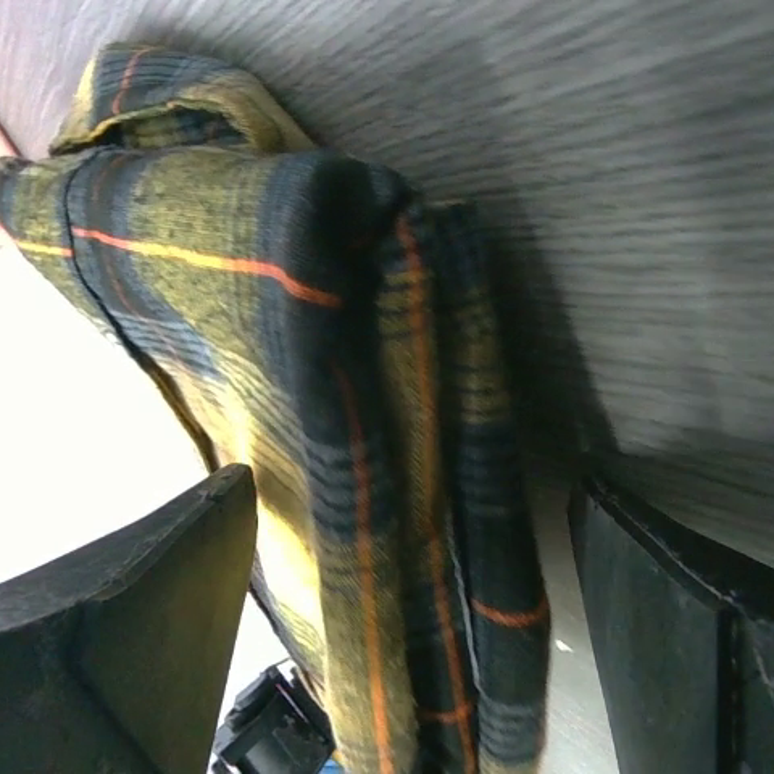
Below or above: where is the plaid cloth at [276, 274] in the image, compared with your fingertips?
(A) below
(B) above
B

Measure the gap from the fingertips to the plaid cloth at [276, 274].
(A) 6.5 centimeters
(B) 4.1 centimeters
A

